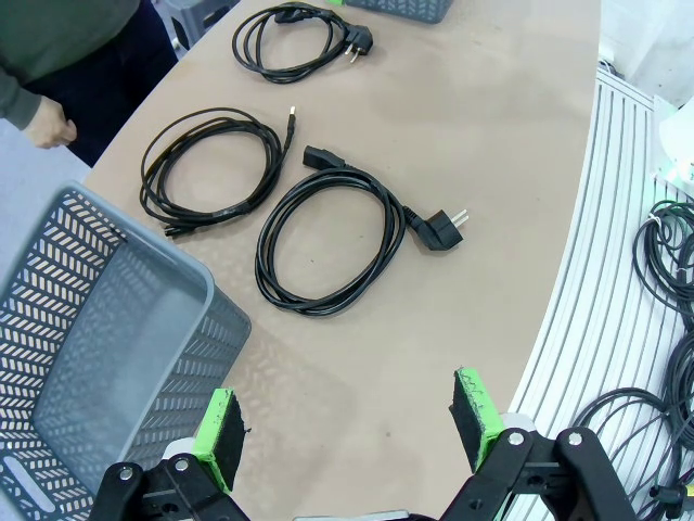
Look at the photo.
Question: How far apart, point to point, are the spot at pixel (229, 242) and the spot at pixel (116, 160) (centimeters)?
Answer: ~22.7 cm

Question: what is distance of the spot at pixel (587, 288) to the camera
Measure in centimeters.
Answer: ~51.5 cm

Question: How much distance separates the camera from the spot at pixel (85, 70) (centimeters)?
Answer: ~54.1 cm

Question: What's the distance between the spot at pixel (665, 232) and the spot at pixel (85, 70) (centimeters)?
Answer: ~107.7 cm

